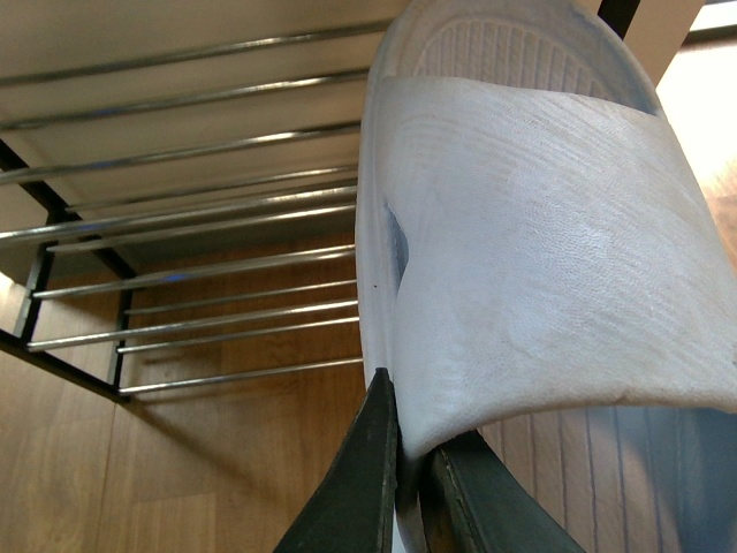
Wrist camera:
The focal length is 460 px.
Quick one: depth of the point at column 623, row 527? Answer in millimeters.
~120 millimeters
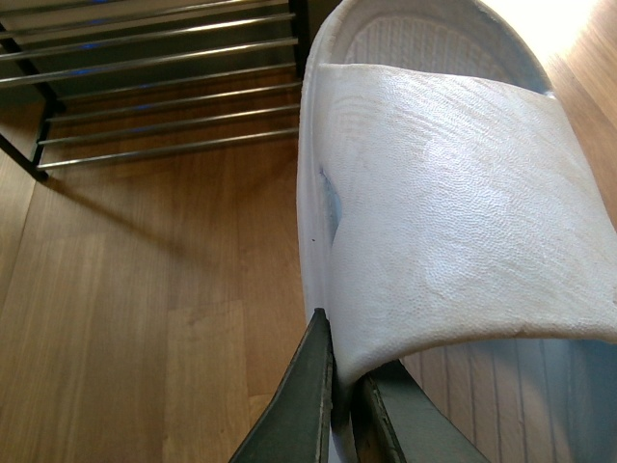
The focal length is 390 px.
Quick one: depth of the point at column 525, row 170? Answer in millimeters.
~87 millimeters
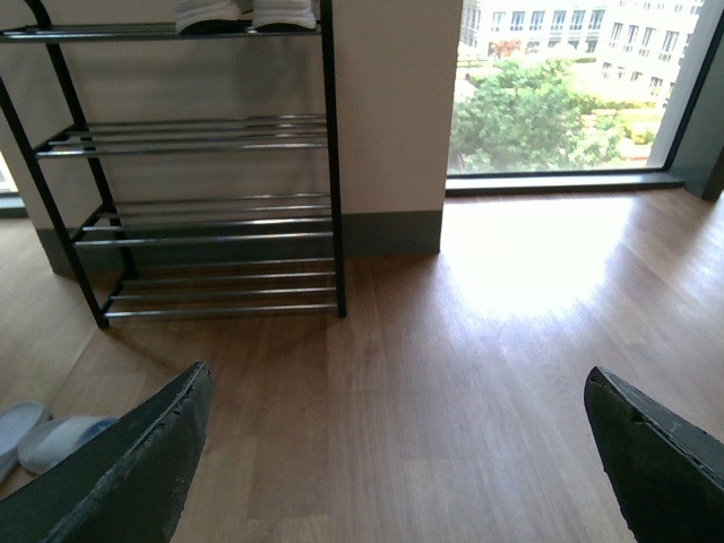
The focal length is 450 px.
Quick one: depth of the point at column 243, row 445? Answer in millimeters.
~679 millimeters
